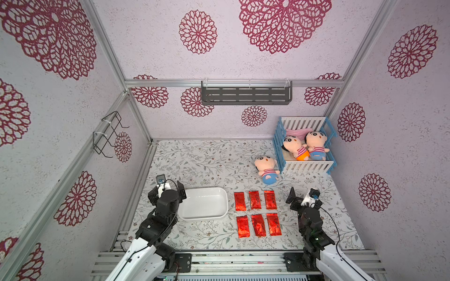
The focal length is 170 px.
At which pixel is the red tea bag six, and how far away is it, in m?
(275, 229), 0.845 m
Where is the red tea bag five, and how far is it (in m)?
(243, 225), 0.848 m
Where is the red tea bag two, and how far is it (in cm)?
(254, 196), 93.7 cm
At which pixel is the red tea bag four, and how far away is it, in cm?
(259, 226), 84.7 cm
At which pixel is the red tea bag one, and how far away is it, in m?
(239, 200), 0.938 m
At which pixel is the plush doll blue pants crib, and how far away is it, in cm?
(316, 140), 101.7 cm
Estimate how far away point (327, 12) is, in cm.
73.3
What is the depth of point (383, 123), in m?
0.75
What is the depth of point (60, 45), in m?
0.60
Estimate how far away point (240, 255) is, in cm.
78.6
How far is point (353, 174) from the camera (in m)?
0.92
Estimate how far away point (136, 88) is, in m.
0.99
